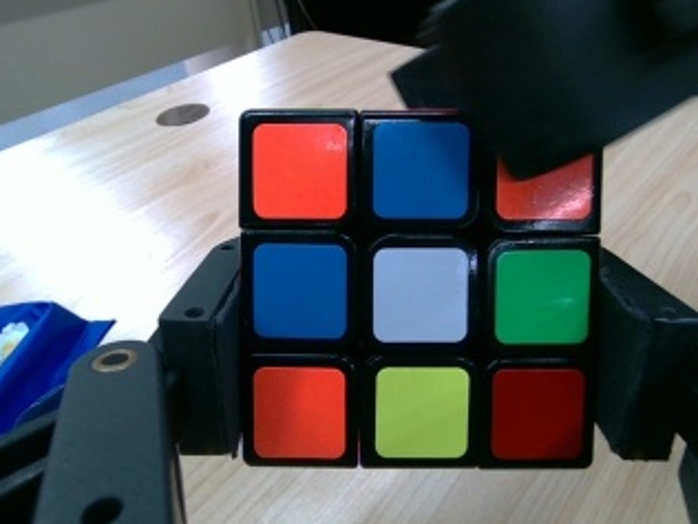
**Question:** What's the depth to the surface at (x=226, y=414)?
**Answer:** 7.4 cm

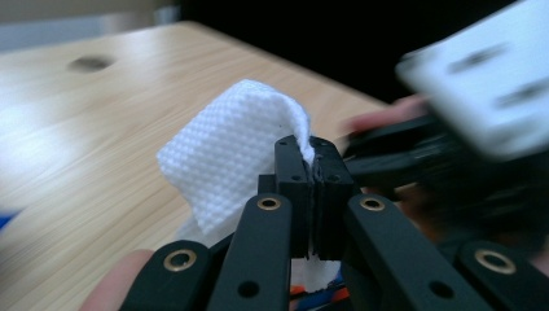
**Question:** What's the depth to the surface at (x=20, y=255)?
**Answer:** 18.4 cm

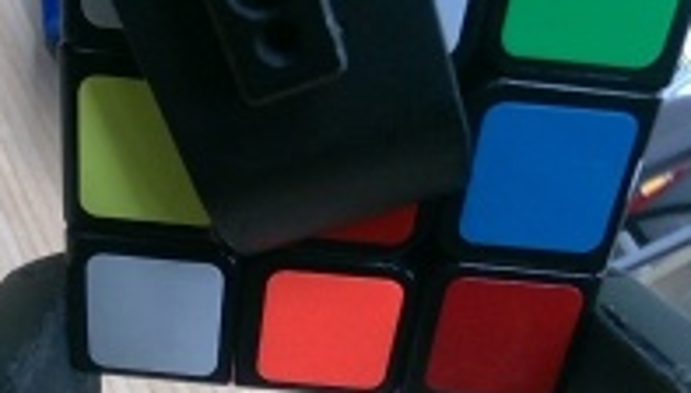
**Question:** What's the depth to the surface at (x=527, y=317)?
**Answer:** 8.3 cm

